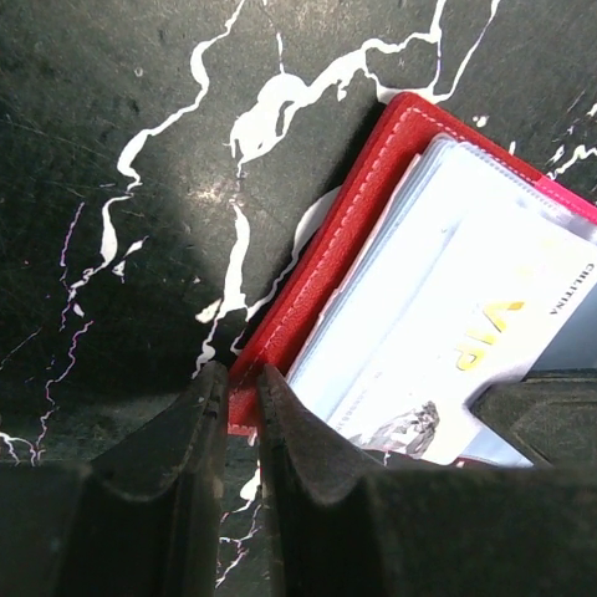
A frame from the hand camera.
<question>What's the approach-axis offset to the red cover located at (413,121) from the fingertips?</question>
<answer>28 millimeters</answer>
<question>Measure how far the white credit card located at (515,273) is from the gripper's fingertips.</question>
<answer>81 millimeters</answer>
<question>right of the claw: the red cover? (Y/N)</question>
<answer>Y</answer>
